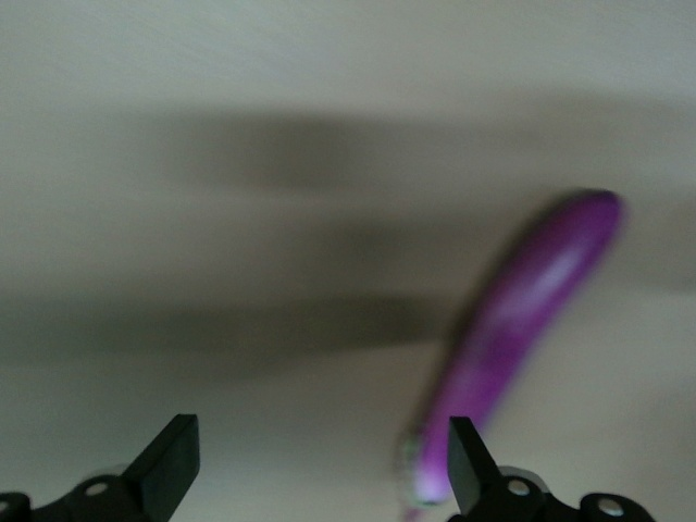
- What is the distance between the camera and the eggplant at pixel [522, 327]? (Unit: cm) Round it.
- About 23 cm
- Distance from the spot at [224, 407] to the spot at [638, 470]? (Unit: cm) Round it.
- About 35 cm
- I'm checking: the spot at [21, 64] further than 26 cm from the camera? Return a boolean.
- False
